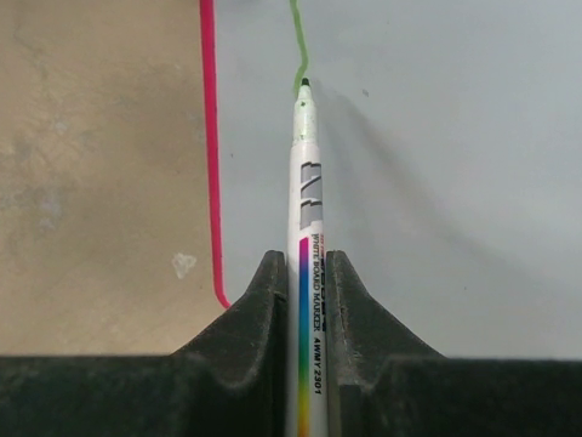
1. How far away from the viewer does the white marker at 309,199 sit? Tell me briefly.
It's roughly 15.2cm from the lens.
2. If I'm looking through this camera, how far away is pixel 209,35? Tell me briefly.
That's 21.2cm.
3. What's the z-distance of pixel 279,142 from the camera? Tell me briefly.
23.6cm or so.
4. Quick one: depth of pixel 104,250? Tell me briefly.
Roughly 37.8cm from the viewpoint.
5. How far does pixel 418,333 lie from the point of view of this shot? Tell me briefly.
29.0cm from the camera.
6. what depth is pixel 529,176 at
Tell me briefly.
I'd say 20.8cm.
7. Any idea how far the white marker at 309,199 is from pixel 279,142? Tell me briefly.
Estimated: 8.9cm.
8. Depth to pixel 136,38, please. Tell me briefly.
40.6cm or so.
